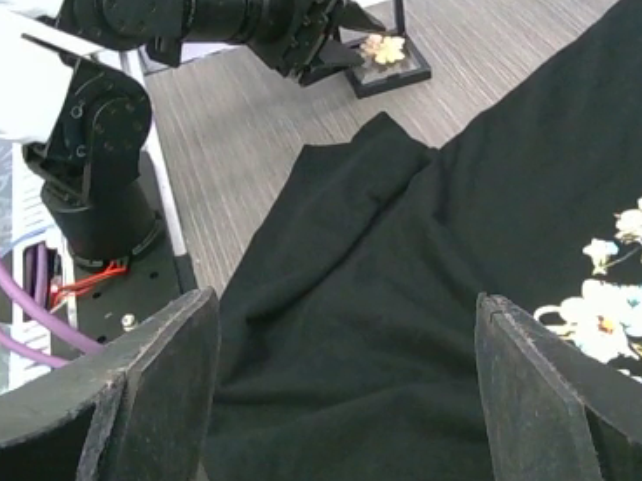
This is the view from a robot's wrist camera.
How much do the fingers need to go left or right to get in line with the garment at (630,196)? Answer in centimetres. Roughly is fine. Spell it out.
Nineteen centimetres to the right
what's the forward distance to the garment from the fingertips along the gripper's axis
Answer in centimetres. Roughly is fine. Spell it out.
Twenty-three centimetres
